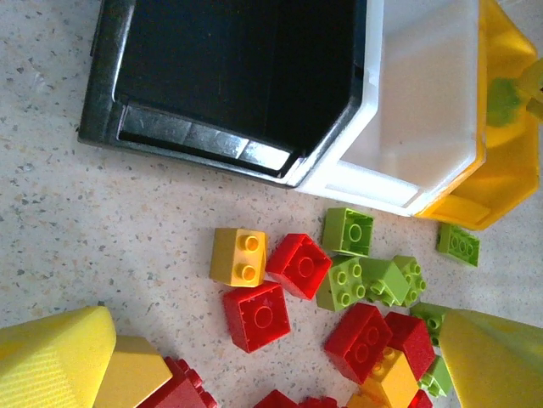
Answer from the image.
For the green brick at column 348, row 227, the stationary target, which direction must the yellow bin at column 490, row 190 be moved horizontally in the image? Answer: left
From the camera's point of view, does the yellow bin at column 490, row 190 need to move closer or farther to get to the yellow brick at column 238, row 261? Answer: closer
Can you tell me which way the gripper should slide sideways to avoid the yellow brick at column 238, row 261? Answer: right
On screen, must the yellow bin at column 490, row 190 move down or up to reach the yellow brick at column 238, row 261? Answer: down
